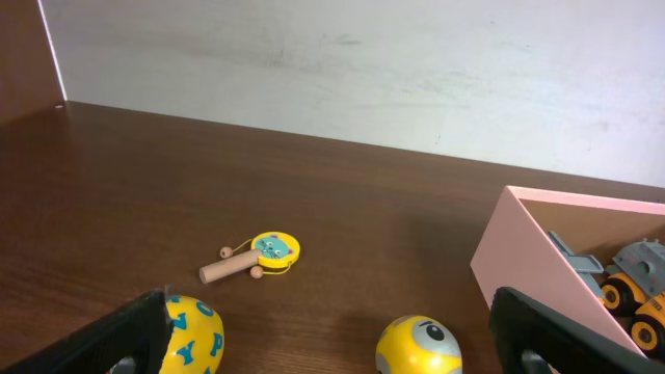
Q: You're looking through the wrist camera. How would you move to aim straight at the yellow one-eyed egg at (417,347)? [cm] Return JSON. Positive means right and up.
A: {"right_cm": 5.4, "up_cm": -11.5}
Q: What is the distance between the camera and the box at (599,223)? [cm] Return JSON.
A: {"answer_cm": 33.4}
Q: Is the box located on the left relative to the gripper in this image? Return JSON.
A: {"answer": false}
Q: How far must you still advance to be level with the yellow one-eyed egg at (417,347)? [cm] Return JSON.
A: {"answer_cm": 7.8}
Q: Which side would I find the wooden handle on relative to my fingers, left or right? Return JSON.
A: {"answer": "left"}
